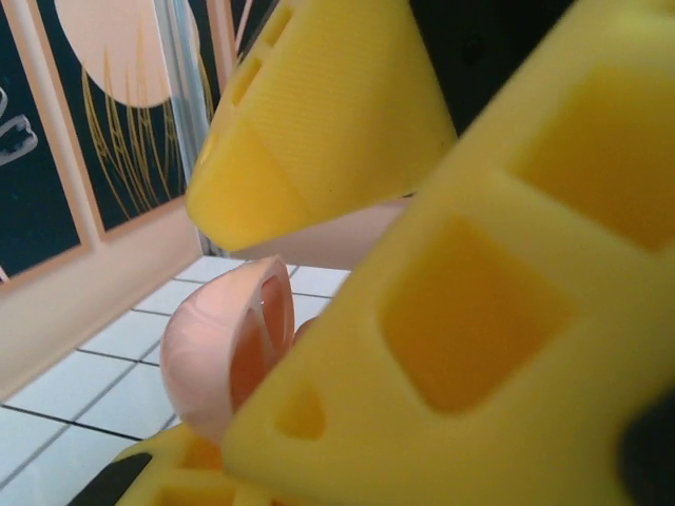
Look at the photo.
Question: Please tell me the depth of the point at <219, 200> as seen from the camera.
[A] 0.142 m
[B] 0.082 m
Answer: B

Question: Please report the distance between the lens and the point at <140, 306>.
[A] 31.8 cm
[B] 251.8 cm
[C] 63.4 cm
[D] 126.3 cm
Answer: C

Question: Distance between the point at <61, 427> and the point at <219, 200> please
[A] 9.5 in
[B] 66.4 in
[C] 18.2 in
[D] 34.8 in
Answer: C

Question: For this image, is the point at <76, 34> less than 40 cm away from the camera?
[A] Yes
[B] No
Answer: B

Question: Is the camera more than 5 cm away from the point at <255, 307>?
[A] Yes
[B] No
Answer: A

